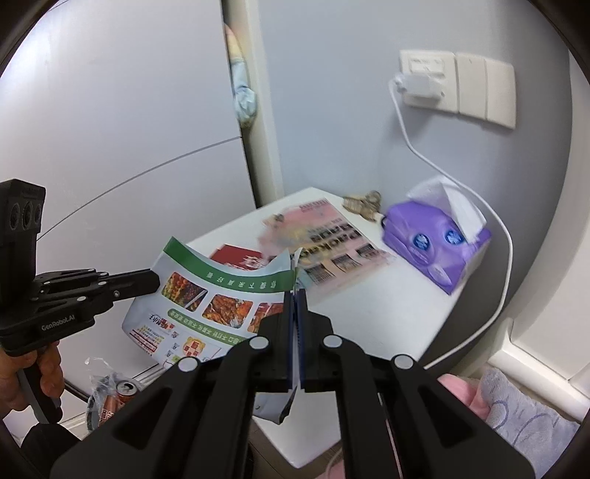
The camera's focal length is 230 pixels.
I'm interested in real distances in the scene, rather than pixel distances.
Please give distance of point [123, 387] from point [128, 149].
508 mm
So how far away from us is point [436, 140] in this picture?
255 mm
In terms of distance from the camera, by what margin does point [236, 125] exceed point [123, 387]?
186 mm
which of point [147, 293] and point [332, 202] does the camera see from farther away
point [332, 202]
